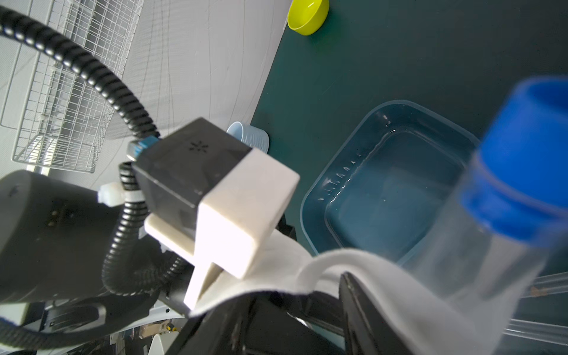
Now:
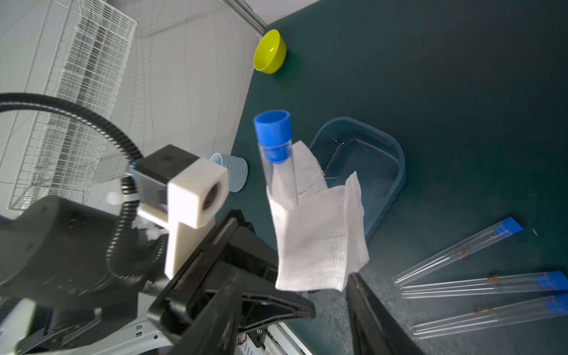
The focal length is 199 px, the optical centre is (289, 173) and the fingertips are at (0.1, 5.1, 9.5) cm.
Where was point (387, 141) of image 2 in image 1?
[459, 137]
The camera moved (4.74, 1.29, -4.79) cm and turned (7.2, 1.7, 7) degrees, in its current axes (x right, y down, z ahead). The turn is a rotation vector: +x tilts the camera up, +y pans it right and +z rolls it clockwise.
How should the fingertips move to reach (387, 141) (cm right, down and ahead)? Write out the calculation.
In image 1: (459, 137)
Lens distortion: small
Corrected for the turn = (459, 137) rotated by (-7.2, -1.7, -7) degrees = (442, 144)
Shift in x = 442 - 387 = 55 px
Pixels from centre = 442 - 289 = 153 px
Depth = (focal length * move right - pixels from centre * move ahead) / shift = (199 * 4.74 - 153 * (-4.79)) / 55 = (943.26 - (-732.87)) / 55 = 1676.13 / 55 = 30.5 cm
Right of the camera: about 14.9 cm
Down from the camera: about -4.6 cm
Offset = (right, down, depth) - fingertips = (14.9, -4.6, 30.5) - (0.1, 5.1, 9.5) = (14.8, -9.7, 21.0) cm
Would closing now pinch that exact spot? no
